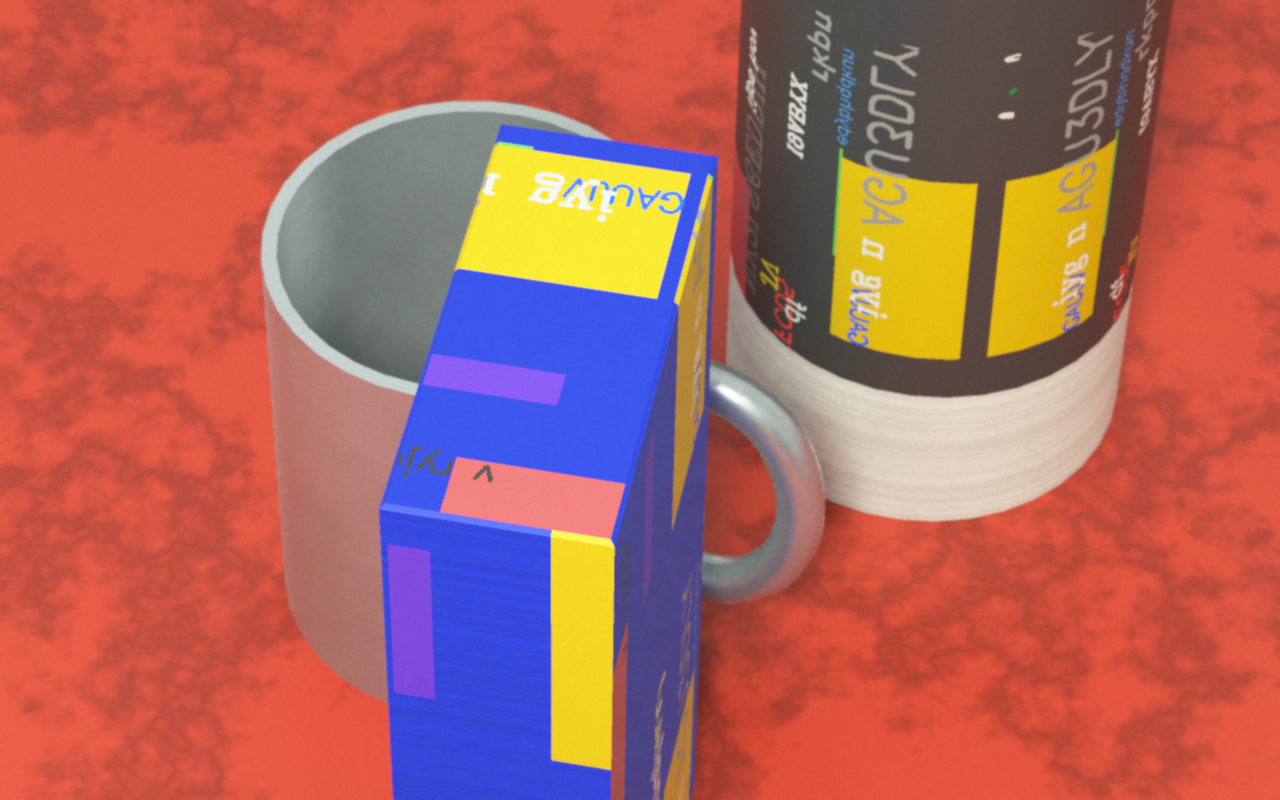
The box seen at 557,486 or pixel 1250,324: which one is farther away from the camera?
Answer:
pixel 1250,324
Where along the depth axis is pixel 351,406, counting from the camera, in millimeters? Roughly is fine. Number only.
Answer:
829
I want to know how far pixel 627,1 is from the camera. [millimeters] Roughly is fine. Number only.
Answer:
1041
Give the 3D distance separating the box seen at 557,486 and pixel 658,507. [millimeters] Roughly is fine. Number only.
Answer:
49
